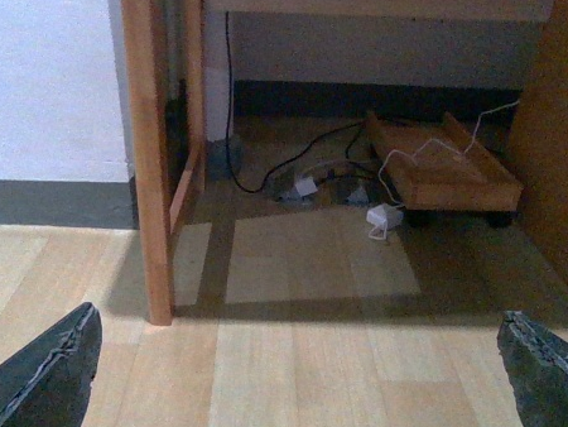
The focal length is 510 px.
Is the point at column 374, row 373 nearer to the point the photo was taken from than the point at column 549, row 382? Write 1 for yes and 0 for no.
0

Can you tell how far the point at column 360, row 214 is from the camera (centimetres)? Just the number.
116.2

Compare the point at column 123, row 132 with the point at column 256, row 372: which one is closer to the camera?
point at column 256, row 372

